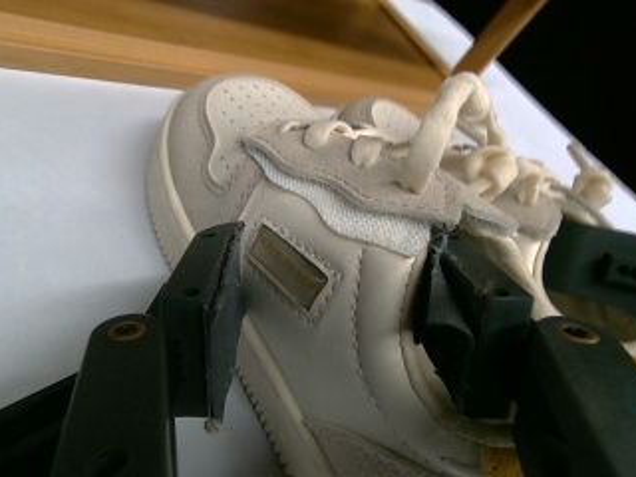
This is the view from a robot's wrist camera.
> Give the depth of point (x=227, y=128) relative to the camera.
122 mm
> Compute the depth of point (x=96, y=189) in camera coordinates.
136 mm
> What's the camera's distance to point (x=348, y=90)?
252 mm
